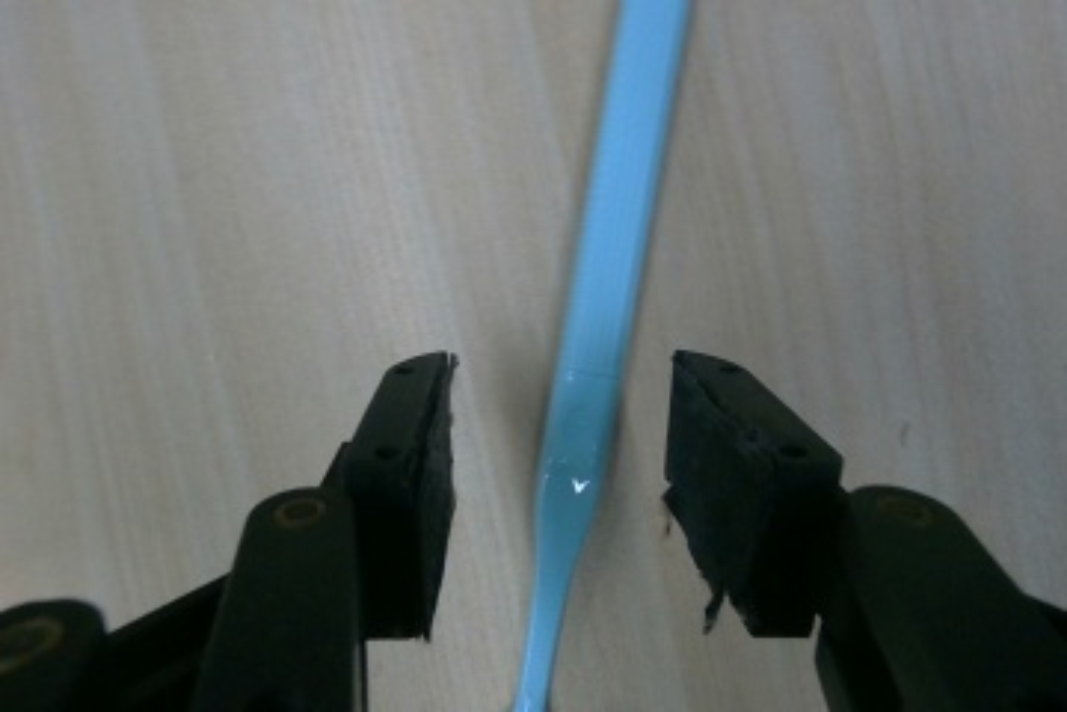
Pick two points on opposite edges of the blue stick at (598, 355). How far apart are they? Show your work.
Actual span ≈ 1.3 cm
Endpoints: (560, 348), (624, 360)
Apparent span = √((624 − 560)² + (360 − 348)²) = 65 px
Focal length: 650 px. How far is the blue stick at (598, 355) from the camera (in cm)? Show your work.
Distance from the camera = focal length × actual span ÷ apparent span = 650 × 1.3 ÷ 65 = 13.0 cm
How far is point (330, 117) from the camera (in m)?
0.133
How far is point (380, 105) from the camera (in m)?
0.132
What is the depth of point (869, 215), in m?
0.122
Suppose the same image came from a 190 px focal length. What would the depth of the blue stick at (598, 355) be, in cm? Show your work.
Distance from the camera = focal length × actual span ÷ apparent span = 190 × 1.3 ÷ 65 = 3.8 cm
